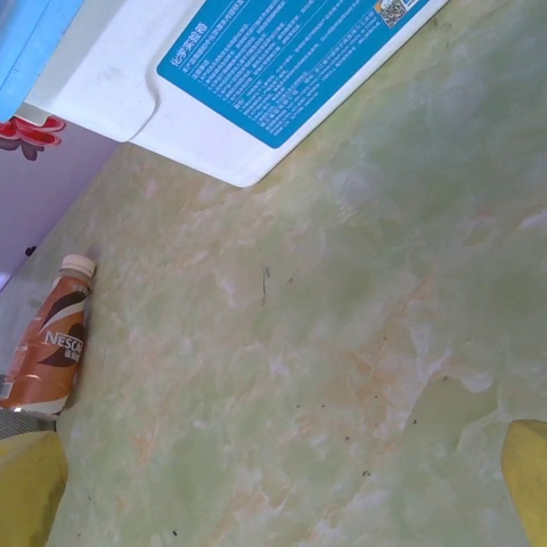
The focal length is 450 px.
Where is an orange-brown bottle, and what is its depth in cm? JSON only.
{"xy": [39, 381], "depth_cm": 40.1}
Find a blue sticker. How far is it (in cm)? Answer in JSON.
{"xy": [262, 63], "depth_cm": 24.7}
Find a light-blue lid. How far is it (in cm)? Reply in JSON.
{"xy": [22, 31], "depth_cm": 18.4}
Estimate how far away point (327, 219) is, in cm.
28.1
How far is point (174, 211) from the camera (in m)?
0.41
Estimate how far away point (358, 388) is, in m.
0.23
